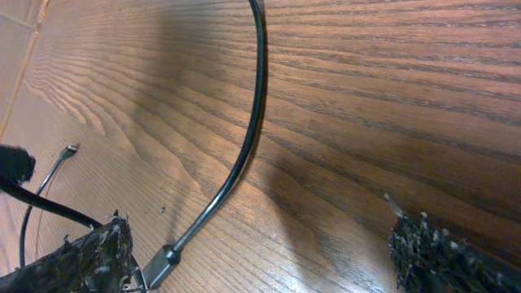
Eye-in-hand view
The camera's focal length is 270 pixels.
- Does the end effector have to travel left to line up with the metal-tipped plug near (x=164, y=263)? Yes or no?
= yes
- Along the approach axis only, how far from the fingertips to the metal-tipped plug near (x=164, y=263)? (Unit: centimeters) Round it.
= 5
